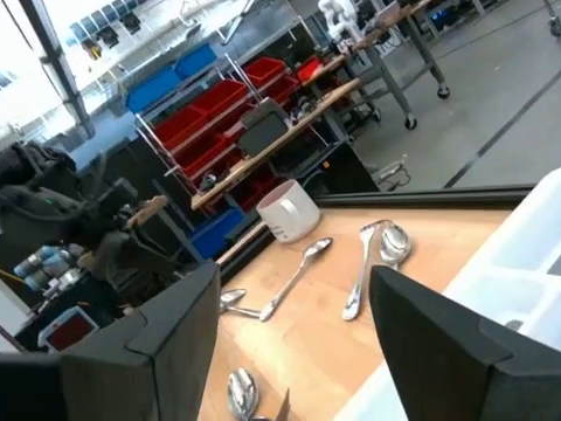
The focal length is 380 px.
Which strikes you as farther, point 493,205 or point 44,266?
point 44,266

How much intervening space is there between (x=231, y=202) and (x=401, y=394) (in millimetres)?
3457

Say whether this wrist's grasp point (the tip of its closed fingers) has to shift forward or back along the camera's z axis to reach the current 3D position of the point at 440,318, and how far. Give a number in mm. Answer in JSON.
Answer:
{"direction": "back", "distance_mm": 34}

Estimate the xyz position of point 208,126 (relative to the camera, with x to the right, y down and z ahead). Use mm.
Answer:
(-717, -825, 3718)

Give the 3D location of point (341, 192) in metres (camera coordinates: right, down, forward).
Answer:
(0.448, -0.133, 2.838)

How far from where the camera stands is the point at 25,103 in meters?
3.69

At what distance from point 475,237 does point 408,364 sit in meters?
0.36

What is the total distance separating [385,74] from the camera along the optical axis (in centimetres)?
365.8

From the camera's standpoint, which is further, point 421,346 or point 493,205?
point 493,205

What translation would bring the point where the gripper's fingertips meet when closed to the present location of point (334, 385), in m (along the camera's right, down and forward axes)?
(0.045, 0.142, 0.242)

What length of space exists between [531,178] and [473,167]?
475 millimetres

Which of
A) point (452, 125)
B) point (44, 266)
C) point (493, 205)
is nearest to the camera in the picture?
point (493, 205)

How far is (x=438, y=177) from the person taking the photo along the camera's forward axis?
2586 millimetres

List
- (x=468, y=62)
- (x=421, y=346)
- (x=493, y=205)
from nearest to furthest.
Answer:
(x=421, y=346) → (x=493, y=205) → (x=468, y=62)

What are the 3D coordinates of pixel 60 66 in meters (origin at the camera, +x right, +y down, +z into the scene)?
(-1.864, -1.219, 3.090)

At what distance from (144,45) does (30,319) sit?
2996 millimetres

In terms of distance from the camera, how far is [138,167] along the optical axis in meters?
3.82

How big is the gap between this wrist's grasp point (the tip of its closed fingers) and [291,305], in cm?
43.2

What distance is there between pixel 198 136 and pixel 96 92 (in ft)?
4.53

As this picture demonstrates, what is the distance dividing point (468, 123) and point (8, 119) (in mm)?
4244

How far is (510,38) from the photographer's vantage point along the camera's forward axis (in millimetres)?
4325

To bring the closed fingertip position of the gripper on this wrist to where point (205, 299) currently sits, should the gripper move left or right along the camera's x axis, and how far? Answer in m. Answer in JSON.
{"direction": "left", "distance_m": 0.022}

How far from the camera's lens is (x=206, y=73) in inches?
147.40

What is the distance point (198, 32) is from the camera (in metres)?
4.27

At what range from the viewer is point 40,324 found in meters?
2.45

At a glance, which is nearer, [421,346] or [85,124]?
[421,346]

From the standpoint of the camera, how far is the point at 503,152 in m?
2.34
